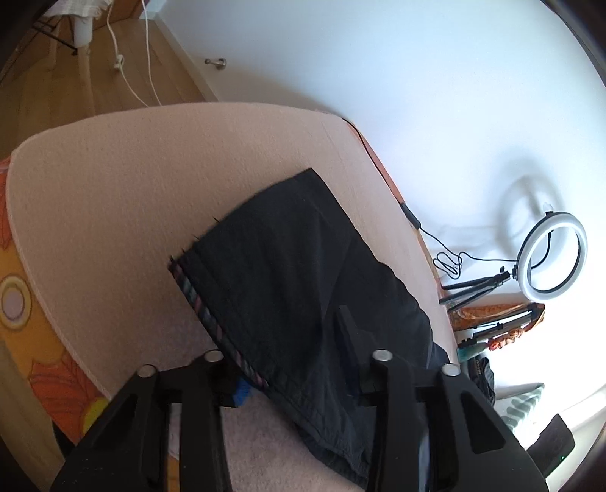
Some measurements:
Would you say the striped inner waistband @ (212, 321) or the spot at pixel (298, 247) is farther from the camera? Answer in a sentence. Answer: Depth comparison of the striped inner waistband @ (212, 321) and the spot at pixel (298, 247): the farther is the spot at pixel (298, 247).
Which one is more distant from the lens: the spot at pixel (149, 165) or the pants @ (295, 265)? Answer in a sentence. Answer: Out of the spot at pixel (149, 165) and the pants @ (295, 265), the one further from the camera is the pants @ (295, 265).
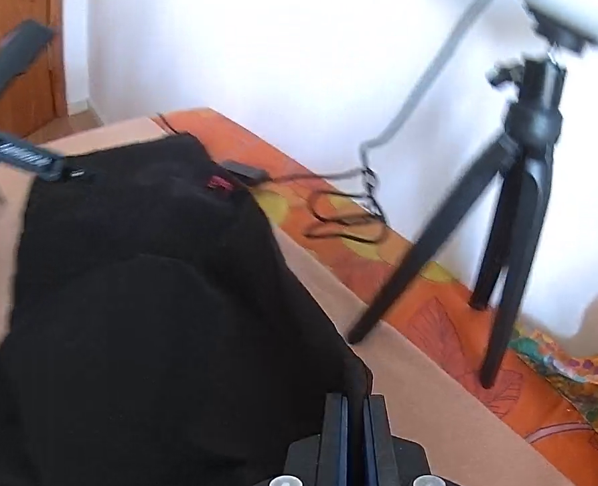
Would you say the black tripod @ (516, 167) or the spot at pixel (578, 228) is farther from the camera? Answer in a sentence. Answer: Depth comparison of the black tripod @ (516, 167) and the spot at pixel (578, 228): the farther is the spot at pixel (578, 228).
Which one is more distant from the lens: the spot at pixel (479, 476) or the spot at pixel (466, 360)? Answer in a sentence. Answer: Out of the spot at pixel (479, 476) and the spot at pixel (466, 360), the one further from the camera is the spot at pixel (466, 360).
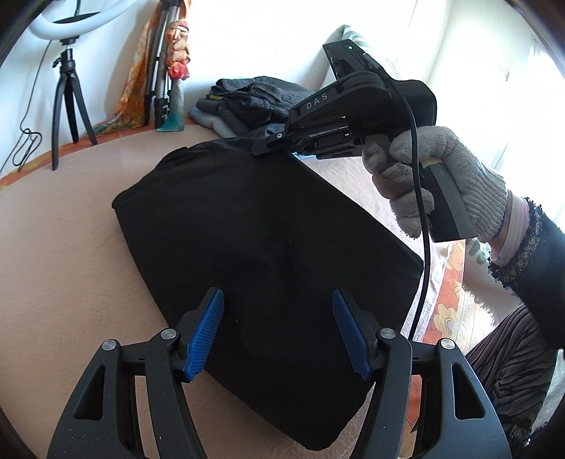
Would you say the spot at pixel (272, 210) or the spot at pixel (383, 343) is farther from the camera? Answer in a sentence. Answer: Depth comparison of the spot at pixel (272, 210) and the spot at pixel (383, 343): the farther is the spot at pixel (272, 210).
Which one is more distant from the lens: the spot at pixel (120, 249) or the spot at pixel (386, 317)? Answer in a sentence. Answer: Out of the spot at pixel (120, 249) and the spot at pixel (386, 317), the one further from the camera is the spot at pixel (120, 249).
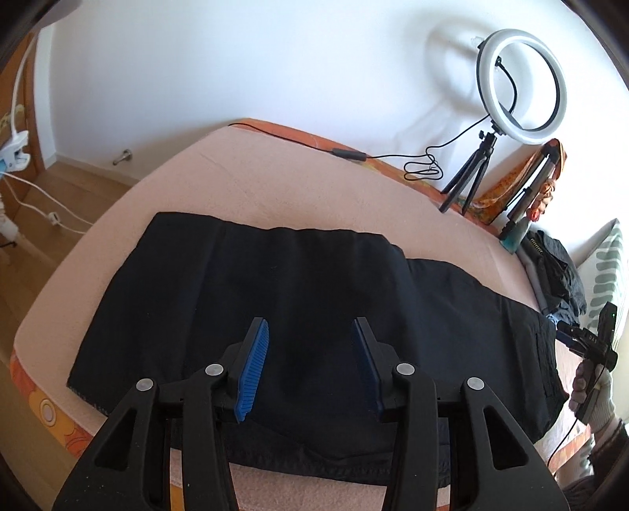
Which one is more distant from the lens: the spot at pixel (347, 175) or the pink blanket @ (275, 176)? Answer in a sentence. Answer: Out of the spot at pixel (347, 175) and the pink blanket @ (275, 176), the one further from the camera is the spot at pixel (347, 175).
